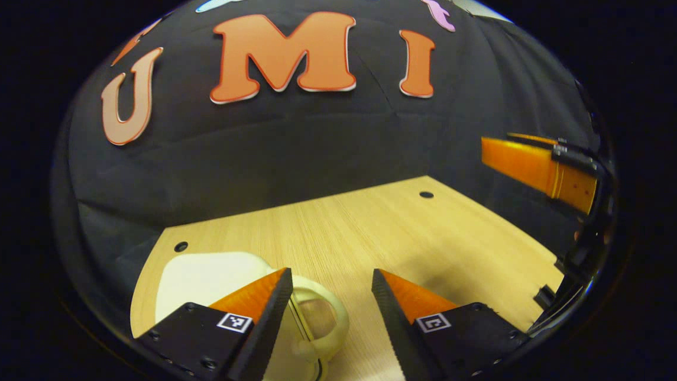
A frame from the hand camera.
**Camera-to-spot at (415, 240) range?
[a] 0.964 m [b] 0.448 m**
b

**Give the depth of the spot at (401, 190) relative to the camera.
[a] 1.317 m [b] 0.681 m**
b

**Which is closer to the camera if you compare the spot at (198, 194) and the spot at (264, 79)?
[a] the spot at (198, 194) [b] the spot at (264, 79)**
b

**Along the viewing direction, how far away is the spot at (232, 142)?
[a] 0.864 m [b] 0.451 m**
b

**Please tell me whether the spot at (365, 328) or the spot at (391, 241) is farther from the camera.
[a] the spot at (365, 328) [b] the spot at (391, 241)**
b

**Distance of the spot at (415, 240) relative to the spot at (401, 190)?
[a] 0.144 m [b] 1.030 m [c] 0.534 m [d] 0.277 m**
d

